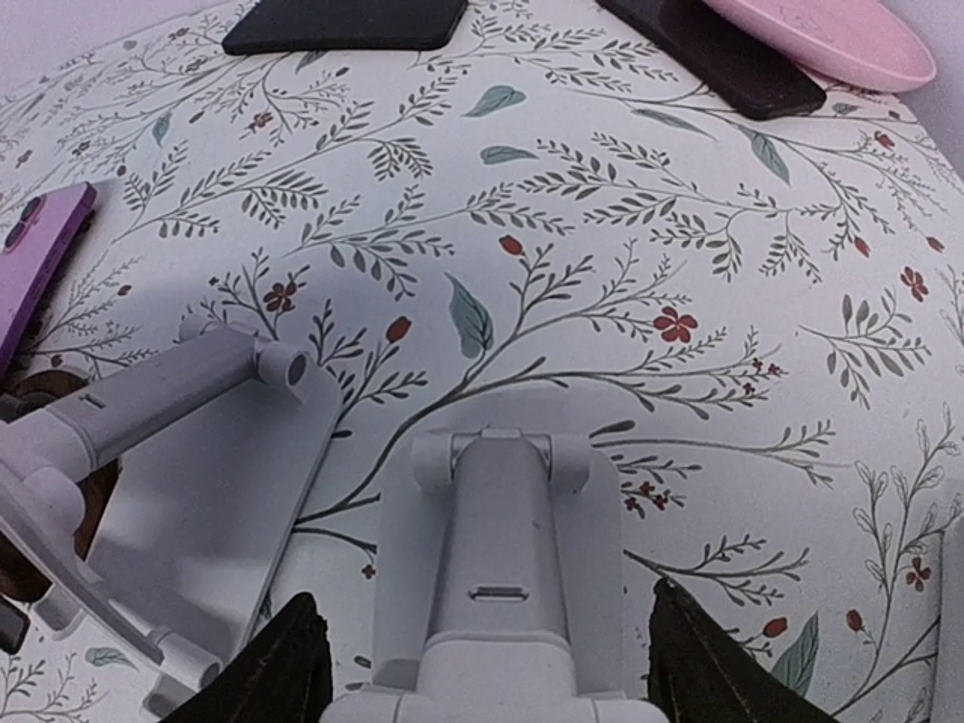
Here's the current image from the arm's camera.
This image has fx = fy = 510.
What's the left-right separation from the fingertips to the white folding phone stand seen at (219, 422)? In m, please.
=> The off-center distance of the white folding phone stand seen at (219, 422) from the gripper centerline is 0.085 m to the left.
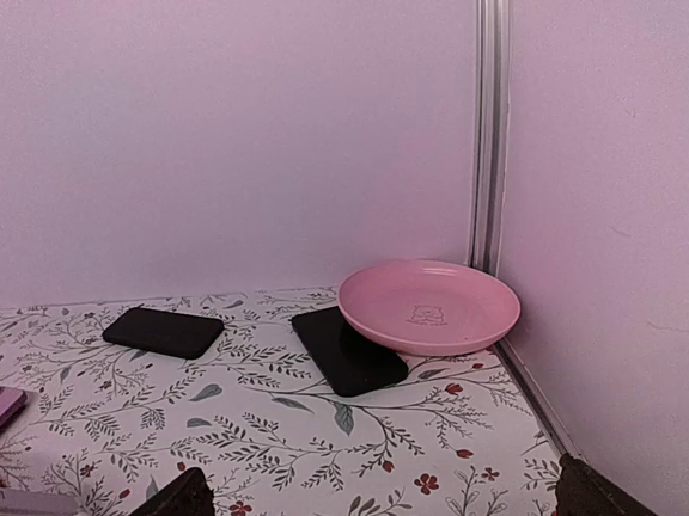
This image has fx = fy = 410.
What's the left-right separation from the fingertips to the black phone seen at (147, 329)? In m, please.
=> The off-center distance of the black phone seen at (147, 329) from the gripper centerline is 0.266 m to the left.
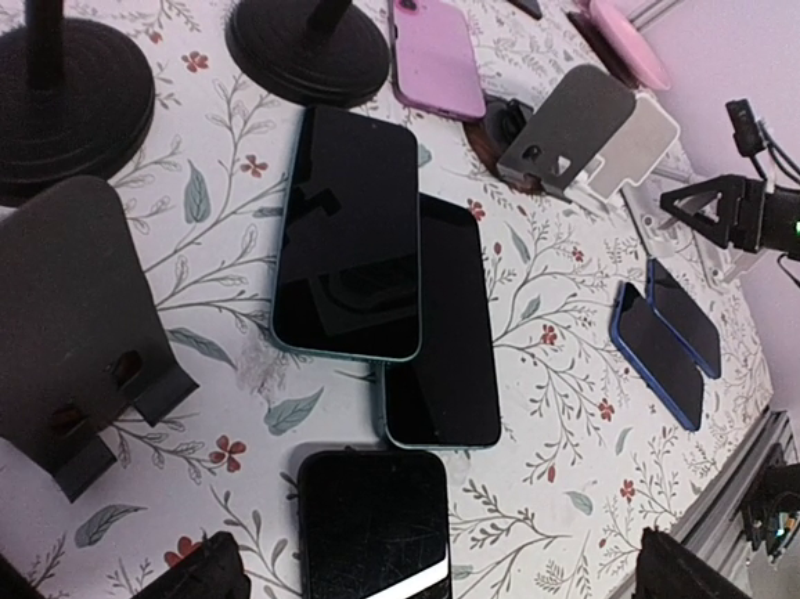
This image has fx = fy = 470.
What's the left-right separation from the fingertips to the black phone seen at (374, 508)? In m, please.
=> The off-center distance of the black phone seen at (374, 508) from the gripper centerline is 0.029 m to the left.
